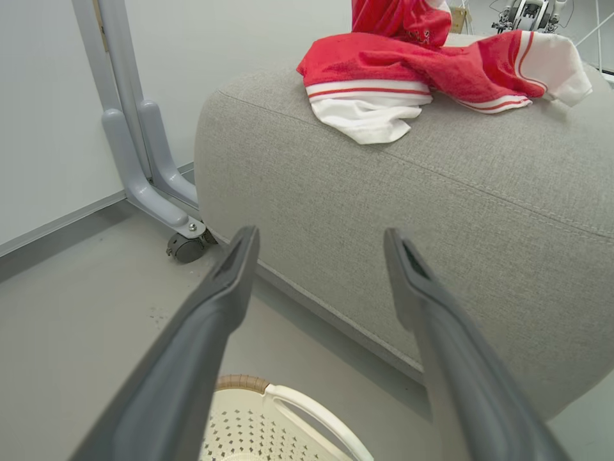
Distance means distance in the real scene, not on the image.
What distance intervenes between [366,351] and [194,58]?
63.7 cm

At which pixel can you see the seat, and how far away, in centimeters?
(446, 205), 26.6 centimeters

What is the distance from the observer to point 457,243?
10.41 inches

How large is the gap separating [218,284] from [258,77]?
0.385 metres

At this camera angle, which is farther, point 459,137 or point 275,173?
point 275,173

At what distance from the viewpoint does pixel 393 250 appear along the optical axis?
94 mm

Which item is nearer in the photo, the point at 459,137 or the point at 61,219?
the point at 459,137

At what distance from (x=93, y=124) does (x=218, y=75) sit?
285mm

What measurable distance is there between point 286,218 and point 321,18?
802 mm

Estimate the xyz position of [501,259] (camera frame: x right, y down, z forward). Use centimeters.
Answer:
(15.9, 2.4, 25.0)

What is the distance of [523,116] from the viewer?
314 millimetres

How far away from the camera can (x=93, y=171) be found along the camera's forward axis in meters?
0.554

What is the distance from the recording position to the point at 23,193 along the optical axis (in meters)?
0.478

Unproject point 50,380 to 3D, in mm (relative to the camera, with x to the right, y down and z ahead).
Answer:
(-341, 200, 409)

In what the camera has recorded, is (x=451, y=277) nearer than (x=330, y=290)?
Yes

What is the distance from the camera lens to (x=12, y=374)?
16.13 inches

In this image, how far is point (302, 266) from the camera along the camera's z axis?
15.30 inches

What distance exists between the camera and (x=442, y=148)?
282 millimetres
